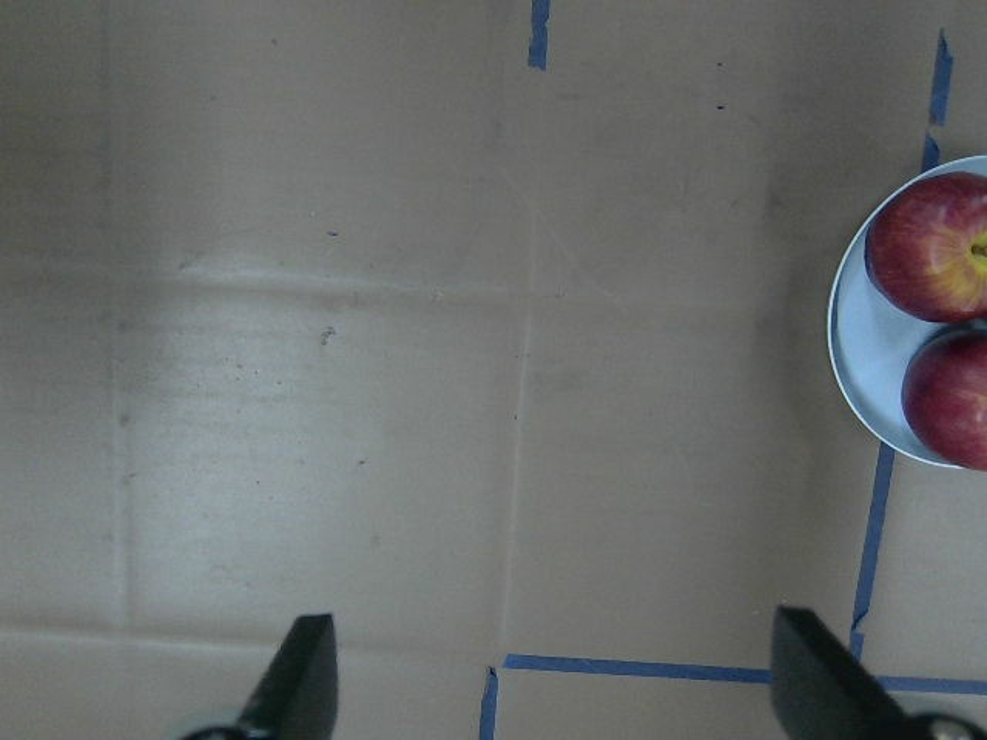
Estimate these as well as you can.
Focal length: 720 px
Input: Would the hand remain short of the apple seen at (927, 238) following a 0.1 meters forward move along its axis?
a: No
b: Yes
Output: b
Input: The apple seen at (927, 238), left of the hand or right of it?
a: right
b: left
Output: a
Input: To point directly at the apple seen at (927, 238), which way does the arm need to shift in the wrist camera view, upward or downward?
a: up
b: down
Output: a
